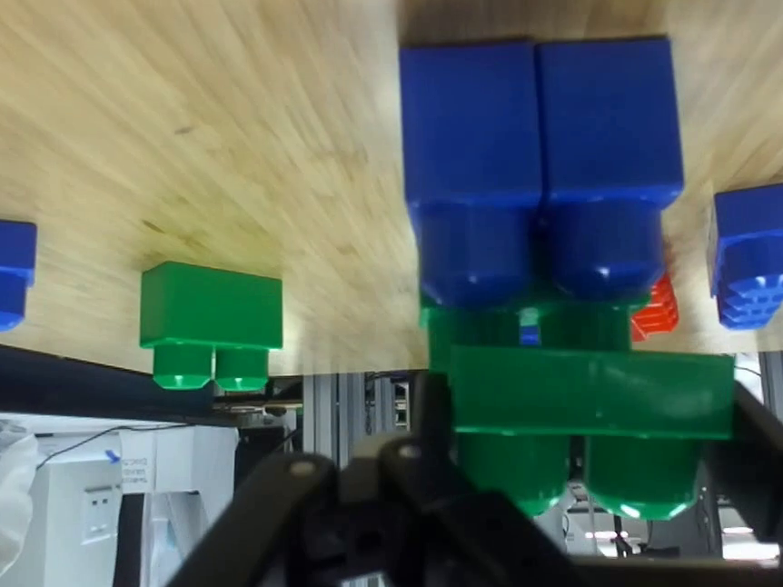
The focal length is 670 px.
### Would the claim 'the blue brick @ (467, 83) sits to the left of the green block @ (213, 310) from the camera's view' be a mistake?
Yes.

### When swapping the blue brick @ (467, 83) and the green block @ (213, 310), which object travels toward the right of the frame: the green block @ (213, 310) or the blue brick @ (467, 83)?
The green block.

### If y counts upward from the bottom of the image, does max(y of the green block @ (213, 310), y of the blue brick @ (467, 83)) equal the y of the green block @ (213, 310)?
No.

